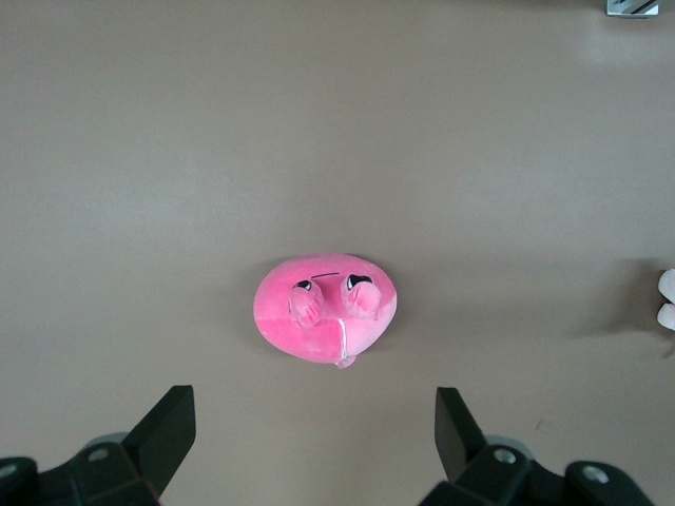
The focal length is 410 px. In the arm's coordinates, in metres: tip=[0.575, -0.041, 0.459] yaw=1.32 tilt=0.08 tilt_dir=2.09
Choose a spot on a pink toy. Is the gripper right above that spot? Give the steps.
Pink toy: pixel (322, 306)
Spot straight below the gripper: (317, 308)
Offset right in the picture ≈ 0.005 m
Offset up in the picture ≈ 0.000 m
Picture right, in the arm's axes = (cos(yaw), sin(yaw)) = (cos(1.32), sin(1.32)) = (0.248, 0.969)
Picture up, in the arm's axes = (-sin(yaw), cos(yaw)) = (-0.969, 0.248)
Move = offset right × picture right + offset up × picture up = 0.005 × (0.248, 0.969) + 0.000 × (-0.969, 0.248) = (0.001, 0.005) m
Goal = tip + move = (0.575, -0.041) + (0.001, 0.005) = (0.576, -0.036) m
Length of the move = √(0.001² + 0.005²) = 0.005 m
Lined up (within 0.02 m)? 0.005 < 0.02, so yes
